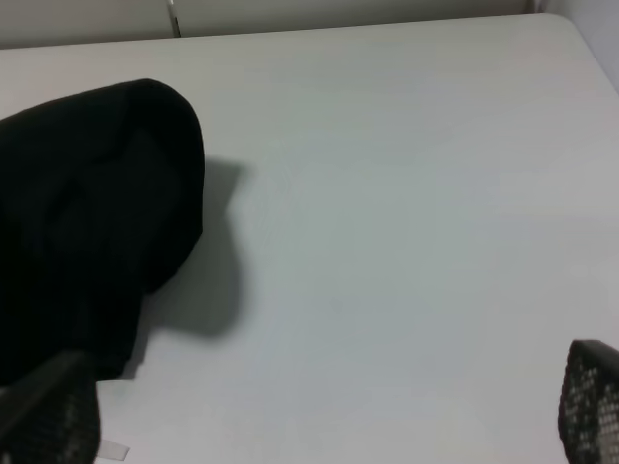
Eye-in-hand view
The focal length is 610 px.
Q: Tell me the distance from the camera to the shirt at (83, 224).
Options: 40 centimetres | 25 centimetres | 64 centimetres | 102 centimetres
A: 40 centimetres
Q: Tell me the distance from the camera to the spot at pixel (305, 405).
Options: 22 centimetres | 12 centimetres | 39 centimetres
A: 39 centimetres
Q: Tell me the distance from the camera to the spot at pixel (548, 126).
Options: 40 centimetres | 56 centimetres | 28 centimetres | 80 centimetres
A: 56 centimetres
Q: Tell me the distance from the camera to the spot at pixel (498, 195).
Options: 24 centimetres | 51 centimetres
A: 51 centimetres
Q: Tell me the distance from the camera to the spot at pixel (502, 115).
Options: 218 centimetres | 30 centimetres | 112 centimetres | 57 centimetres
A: 57 centimetres
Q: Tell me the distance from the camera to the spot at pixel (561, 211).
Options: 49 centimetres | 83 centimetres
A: 49 centimetres
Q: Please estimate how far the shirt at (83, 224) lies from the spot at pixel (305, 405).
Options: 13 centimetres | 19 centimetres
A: 19 centimetres
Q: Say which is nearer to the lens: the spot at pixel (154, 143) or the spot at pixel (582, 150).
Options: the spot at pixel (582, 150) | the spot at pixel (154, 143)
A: the spot at pixel (154, 143)
